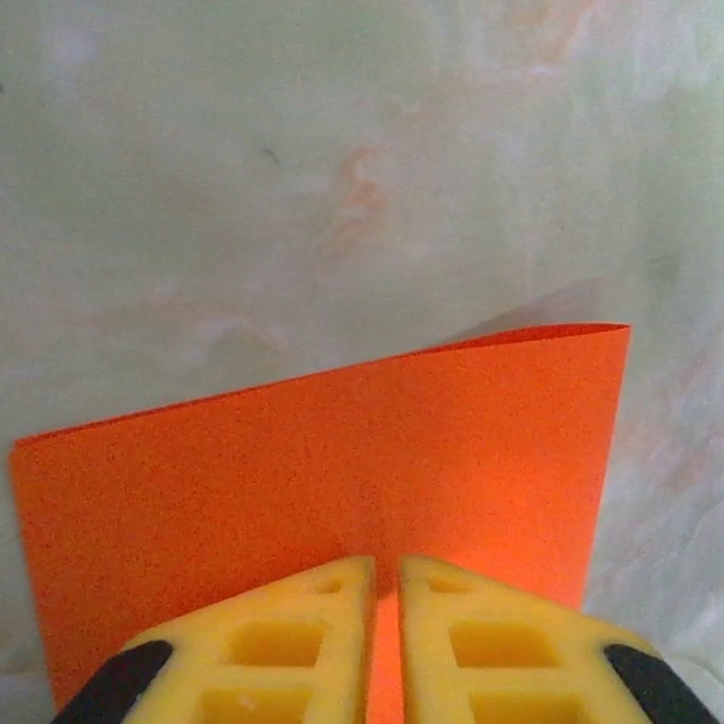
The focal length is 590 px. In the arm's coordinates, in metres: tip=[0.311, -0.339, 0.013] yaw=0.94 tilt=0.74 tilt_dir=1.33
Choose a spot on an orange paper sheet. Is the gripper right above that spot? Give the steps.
Orange paper sheet: at (462, 453)
Going straight down, the gripper lands at: (383, 546)
Gap right in the picture ≈ 0.014 m
Gap up in the picture ≈ 0.013 m
Picture right, in the arm's axes = (cos(yaw), sin(yaw)) = (cos(0.94), sin(0.94)) = (0.590, 0.808)
Picture up, in the arm's axes = (-sin(yaw), cos(yaw)) = (-0.808, 0.590)
Move = gap right × picture right + gap up × picture up = 0.014 × (0.590, 0.808) + 0.013 × (-0.808, 0.590) = (-0.002, 0.019) m
Target = tip + move = (0.311, -0.339) + (-0.002, 0.019) = (0.309, -0.320) m
Length of the move = √((-0.002)² + 0.019²) = 0.019 m
Lined up (within 0.02 m)? 0.019 < 0.02, so yes
